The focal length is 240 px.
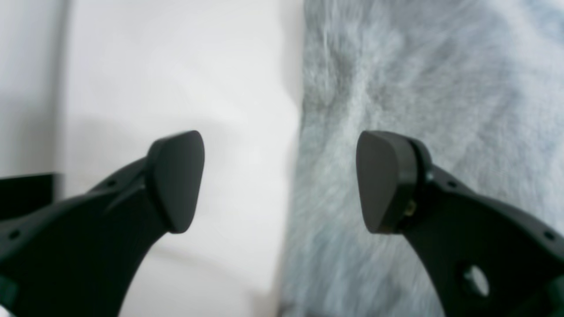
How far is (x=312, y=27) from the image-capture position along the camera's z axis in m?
0.195

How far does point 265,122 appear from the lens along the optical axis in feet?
0.677

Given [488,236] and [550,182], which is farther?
[550,182]

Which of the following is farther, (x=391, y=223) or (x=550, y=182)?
(x=550, y=182)

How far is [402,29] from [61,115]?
34.0 cm

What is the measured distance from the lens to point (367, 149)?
92 mm

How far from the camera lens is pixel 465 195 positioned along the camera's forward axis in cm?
6.1

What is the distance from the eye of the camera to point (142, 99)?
0.235m

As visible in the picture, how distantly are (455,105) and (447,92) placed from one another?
1.1 centimetres

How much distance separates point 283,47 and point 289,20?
0.023m

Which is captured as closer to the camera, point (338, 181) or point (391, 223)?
point (391, 223)

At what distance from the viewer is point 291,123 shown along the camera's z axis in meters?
0.201

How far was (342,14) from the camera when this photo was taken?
0.620 feet

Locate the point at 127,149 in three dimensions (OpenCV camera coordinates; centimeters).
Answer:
(-15.9, -1.1, 23.9)

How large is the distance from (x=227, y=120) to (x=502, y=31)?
0.215 metres

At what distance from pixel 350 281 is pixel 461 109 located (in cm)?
15.4

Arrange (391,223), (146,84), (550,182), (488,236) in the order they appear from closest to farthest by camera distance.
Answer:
(488,236) → (391,223) → (550,182) → (146,84)

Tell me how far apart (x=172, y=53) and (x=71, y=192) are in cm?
18.5

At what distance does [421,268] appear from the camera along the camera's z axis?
180mm

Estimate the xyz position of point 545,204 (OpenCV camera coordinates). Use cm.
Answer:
(17.3, 2.9, 15.7)

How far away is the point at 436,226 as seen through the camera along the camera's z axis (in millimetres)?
70

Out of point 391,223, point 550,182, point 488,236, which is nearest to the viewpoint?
point 488,236

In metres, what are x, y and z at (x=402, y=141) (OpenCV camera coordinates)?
(0.036, -0.006, 0.075)
